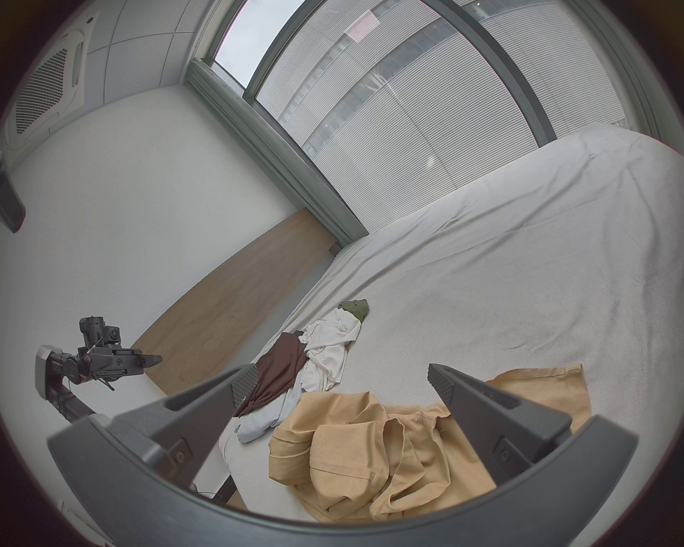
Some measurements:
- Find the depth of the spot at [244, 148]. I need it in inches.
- 50.9 inches
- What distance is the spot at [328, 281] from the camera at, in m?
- 1.061 meters
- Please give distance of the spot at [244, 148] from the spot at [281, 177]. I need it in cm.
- 48.3 centimeters
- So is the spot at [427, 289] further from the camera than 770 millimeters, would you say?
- No
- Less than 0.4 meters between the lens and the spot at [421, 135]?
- No
